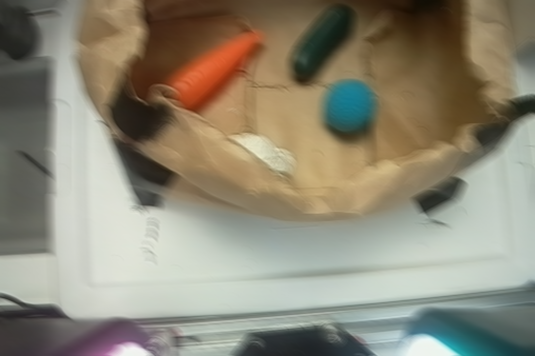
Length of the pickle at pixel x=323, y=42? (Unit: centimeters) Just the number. 7.5
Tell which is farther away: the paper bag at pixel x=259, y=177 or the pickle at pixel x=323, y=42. pickle
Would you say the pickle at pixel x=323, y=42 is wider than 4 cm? nope
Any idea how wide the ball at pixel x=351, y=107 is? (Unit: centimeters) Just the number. 4.0
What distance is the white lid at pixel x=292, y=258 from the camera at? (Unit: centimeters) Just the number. 28.4
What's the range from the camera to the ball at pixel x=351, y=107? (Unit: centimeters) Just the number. 26.6
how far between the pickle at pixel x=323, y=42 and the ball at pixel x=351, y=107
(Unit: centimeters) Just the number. 6.4
